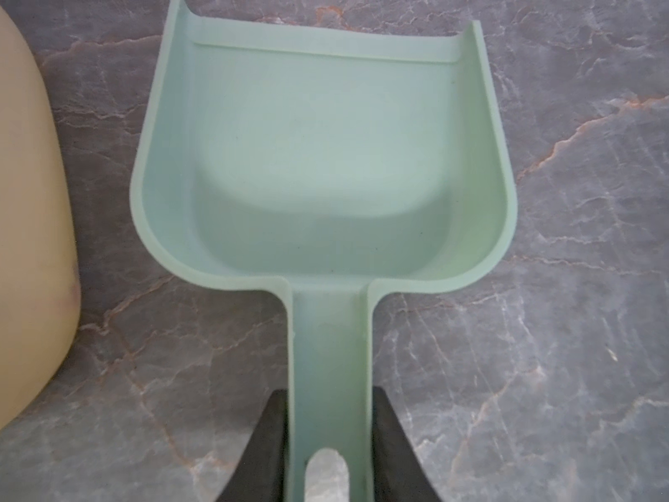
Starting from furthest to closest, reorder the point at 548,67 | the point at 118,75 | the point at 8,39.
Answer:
the point at 548,67 → the point at 118,75 → the point at 8,39

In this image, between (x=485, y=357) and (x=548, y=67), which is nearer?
(x=485, y=357)

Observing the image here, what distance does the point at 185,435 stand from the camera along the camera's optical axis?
11.4cm

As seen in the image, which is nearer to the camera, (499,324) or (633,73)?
(499,324)

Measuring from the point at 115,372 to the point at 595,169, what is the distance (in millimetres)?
248

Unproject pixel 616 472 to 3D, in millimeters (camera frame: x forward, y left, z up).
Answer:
(134, -126, -93)

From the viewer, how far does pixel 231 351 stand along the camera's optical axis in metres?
0.121

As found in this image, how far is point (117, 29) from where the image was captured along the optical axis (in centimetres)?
13.4

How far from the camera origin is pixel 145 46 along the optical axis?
13.4cm

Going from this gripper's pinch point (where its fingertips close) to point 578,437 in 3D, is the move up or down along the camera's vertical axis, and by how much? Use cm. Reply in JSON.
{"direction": "down", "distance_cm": 2.9}

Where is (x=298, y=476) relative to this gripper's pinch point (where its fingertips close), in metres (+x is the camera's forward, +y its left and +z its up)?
(-0.017, 0.005, -0.008)

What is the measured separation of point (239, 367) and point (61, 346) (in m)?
0.068

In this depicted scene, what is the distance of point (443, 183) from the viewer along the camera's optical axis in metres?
0.134

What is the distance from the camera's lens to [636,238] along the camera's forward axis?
0.498ft

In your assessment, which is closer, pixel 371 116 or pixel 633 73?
pixel 371 116

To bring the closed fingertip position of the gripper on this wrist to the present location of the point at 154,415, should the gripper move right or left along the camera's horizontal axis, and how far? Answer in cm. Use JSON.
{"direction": "left", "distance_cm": 6.9}

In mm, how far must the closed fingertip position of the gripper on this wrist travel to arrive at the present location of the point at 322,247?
60

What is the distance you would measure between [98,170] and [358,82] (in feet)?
0.421

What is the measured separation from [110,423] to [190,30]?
16.6cm

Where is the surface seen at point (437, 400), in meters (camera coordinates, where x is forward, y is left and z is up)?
(0.129, -0.045, -0.062)

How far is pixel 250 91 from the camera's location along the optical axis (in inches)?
5.19

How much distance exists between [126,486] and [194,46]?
18.0cm

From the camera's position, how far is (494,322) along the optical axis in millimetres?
137

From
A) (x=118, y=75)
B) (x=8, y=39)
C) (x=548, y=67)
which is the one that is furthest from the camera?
(x=548, y=67)

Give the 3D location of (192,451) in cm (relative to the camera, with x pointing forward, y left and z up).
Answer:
(11.4, 5.8, -7.6)

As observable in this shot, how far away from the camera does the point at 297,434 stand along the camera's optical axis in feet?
0.260
